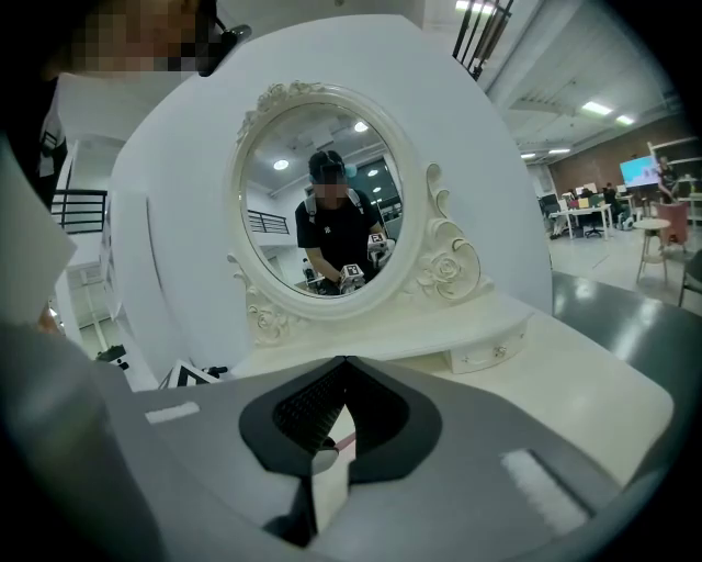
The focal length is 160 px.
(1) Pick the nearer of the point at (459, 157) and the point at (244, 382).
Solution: the point at (244, 382)
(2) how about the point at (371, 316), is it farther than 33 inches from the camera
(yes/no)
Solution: no
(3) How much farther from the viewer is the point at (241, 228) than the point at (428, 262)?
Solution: 3.9 inches
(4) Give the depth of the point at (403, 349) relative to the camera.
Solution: 11.0 inches
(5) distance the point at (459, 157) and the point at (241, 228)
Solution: 24.6 inches
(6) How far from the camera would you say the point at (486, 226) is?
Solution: 12.8 inches
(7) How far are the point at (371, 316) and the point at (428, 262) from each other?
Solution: 7.1 inches
